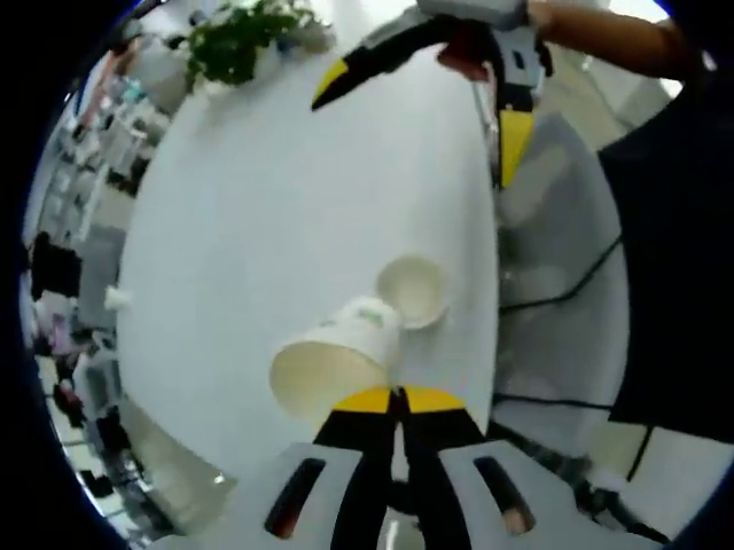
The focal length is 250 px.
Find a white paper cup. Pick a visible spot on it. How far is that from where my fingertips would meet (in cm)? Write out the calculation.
Where the fingertips would meet: pixel (387, 376), depth ≈ 12.4 cm
White paper cup: pixel (411, 283), depth ≈ 25.2 cm
Ahead = object depth − fingertip depth = 25.2 − 12.4 = 12.8 cm
Right of the fingertips ≈ 2.2 cm
Down from the fingertips ≈ -4.9 cm
Straight-line distance = √(ahead² + right² + down²) = √(12.8² + 2.2² + (-4.9)²) = 13.9 cm
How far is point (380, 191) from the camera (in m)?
0.37
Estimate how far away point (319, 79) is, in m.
0.44
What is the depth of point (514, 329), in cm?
33.3
